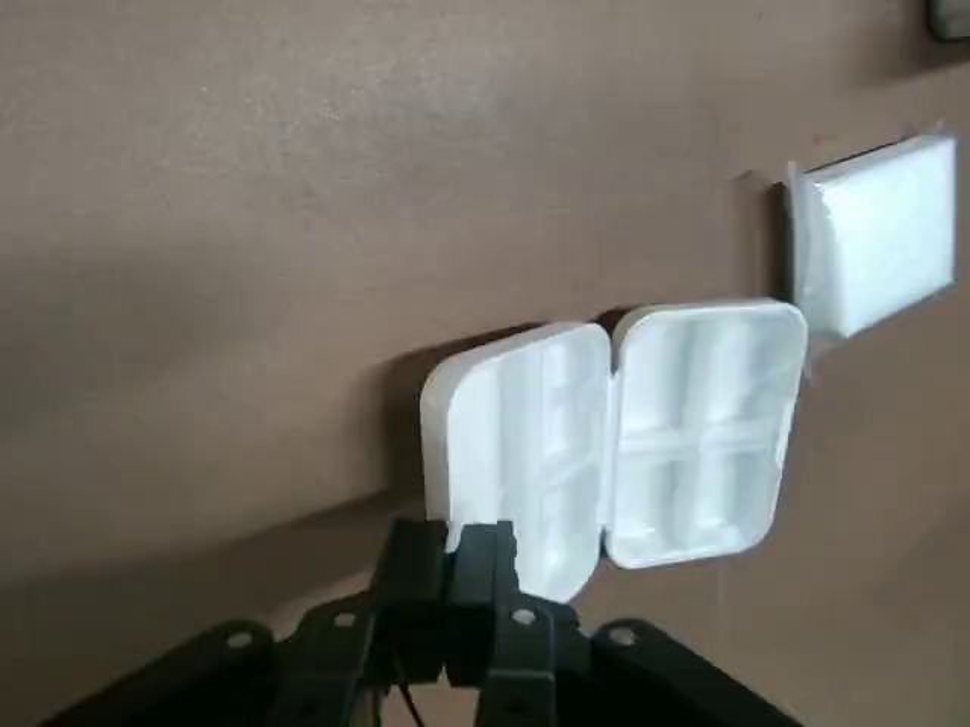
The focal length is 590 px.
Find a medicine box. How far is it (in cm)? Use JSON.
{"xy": [620, 438], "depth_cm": 22.5}
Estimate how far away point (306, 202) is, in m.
0.162
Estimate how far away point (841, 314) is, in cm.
24.9
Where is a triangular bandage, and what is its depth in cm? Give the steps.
Location: (876, 235)
Endpoints: (869, 151), (876, 322)
Size in pixels = sqrt((876 - 869)**2 + (322 - 151)**2) = 171 px
Physical size ~ 7.6 cm
Depth = focal length * physical size / size in pixels = 590 * 7.6 / 171 = 26.2 cm
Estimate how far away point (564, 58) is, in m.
0.188
